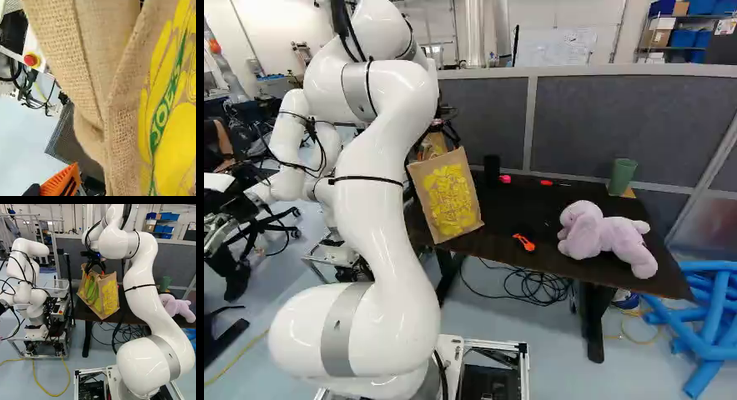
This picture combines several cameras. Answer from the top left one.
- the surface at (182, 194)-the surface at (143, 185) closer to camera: the surface at (143, 185)
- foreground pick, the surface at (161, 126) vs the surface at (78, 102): the surface at (78, 102)
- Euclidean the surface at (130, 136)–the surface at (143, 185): 58 mm
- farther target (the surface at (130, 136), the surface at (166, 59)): the surface at (166, 59)
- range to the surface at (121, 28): 105 mm
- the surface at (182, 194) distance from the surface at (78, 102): 283 mm
